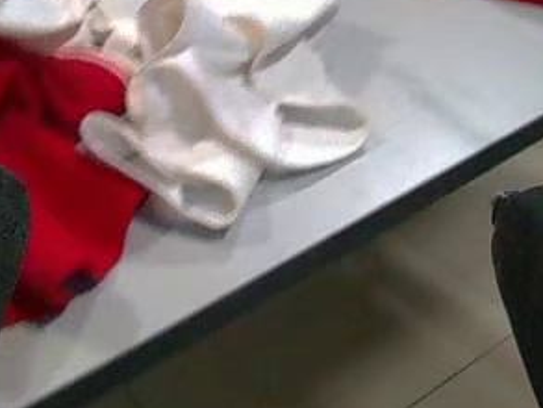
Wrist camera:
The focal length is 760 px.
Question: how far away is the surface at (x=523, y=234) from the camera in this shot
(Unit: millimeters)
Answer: Somewhere near 93 millimeters.

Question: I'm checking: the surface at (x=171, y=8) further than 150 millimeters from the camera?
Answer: yes

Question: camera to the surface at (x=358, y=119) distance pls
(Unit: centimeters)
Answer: The surface at (x=358, y=119) sits about 36.9 centimeters away.

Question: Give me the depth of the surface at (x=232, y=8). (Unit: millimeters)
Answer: Its depth is about 372 millimeters.

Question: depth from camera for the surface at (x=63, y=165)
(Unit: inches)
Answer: I'd estimate 12.1 inches.

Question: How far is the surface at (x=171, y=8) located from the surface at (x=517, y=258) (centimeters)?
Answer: It comes to 29.2 centimeters.

